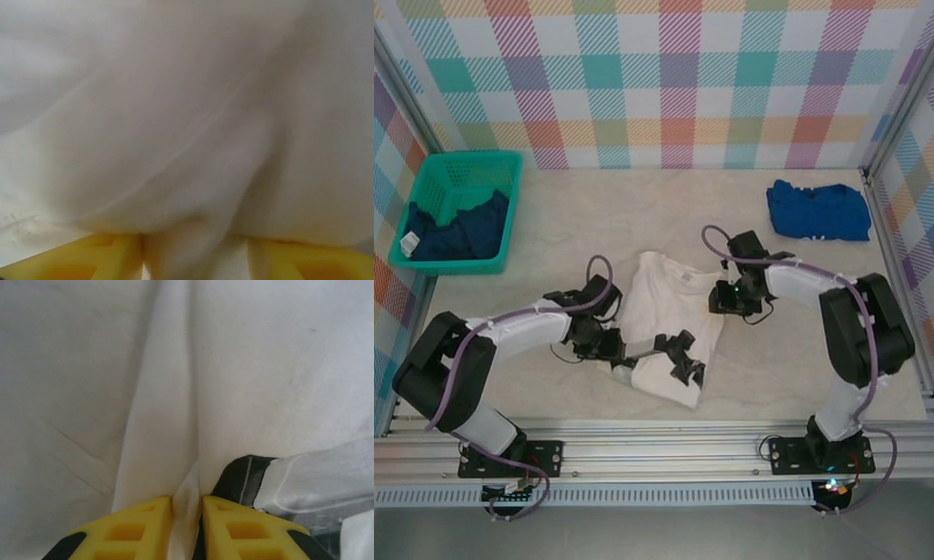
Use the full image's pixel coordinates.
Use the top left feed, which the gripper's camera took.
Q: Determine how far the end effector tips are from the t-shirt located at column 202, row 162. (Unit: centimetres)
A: 2.3cm.
